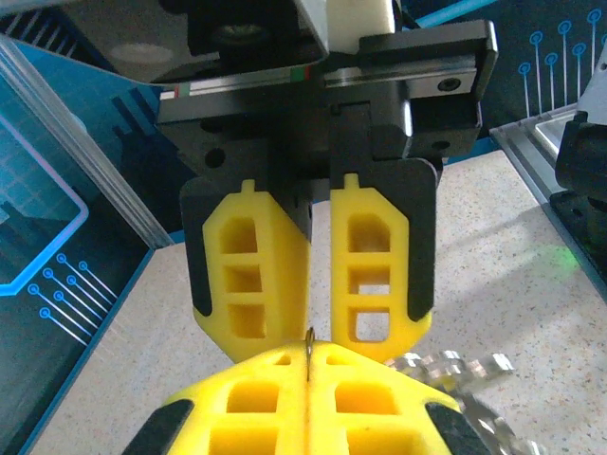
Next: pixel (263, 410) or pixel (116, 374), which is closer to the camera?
From the camera's viewpoint, the closer of pixel (263, 410) and pixel (116, 374) is pixel (263, 410).
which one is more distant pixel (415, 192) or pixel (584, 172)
When pixel (415, 192) and pixel (584, 172) are compared by camera distance, the farther is pixel (584, 172).
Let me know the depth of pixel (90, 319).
Pixel (90, 319) sits 67.1 cm from the camera.
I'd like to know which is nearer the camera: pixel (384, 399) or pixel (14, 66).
Of pixel (384, 399) and pixel (14, 66), the lower depth value goes to pixel (384, 399).
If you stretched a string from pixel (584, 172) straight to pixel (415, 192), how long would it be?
distance from pixel (584, 172) to pixel (415, 192) is roughly 30.9 cm
